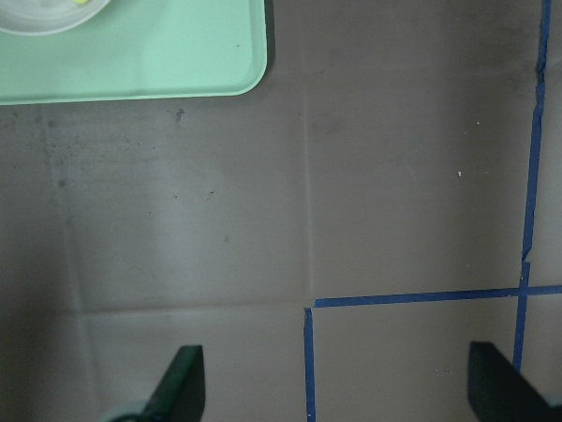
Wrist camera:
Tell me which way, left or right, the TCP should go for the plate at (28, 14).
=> Left.
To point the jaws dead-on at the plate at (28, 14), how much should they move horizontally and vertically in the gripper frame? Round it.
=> Left 0.26m and up 0.20m.
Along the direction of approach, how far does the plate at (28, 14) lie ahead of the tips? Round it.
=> ~0.25m.
